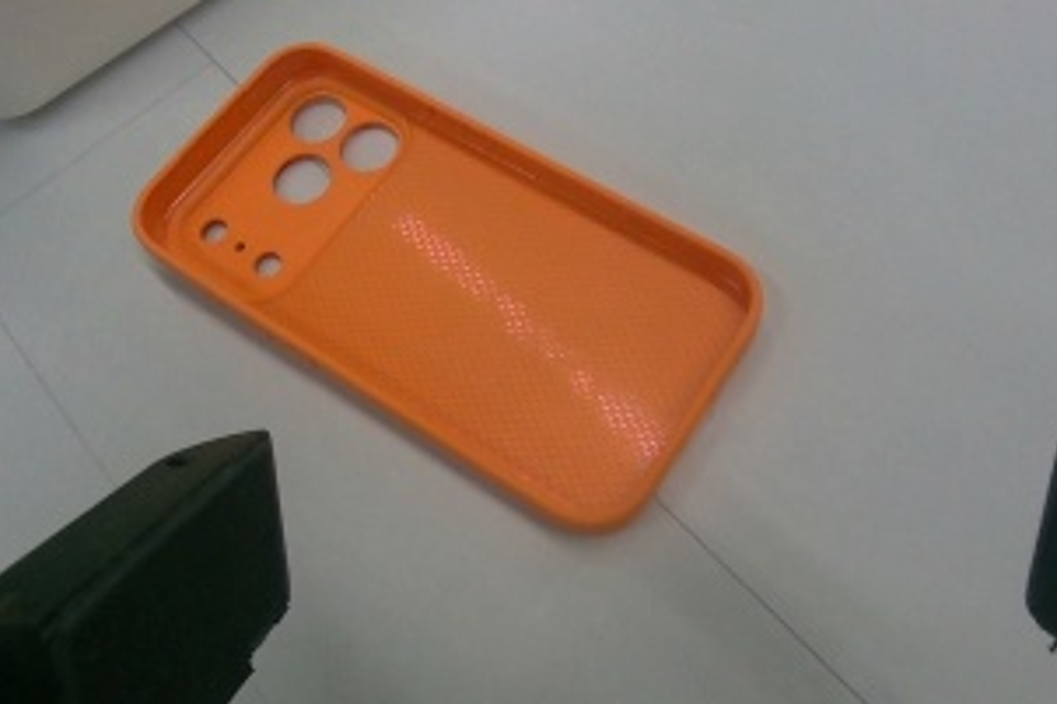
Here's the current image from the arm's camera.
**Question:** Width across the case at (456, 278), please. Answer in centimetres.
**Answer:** Around 7.6cm across.

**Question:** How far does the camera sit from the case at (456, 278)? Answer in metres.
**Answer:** Estimated at 0.194m.

